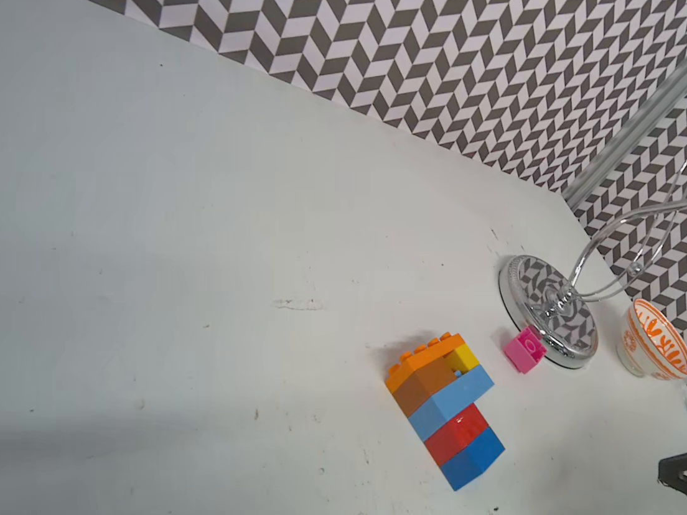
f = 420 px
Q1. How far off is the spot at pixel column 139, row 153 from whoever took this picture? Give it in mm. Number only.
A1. 345

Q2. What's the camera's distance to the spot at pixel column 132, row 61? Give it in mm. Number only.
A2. 402

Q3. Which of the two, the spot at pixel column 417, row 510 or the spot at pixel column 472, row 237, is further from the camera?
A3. spot at pixel column 472, row 237

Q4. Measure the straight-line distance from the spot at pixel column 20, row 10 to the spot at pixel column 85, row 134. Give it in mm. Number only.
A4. 109

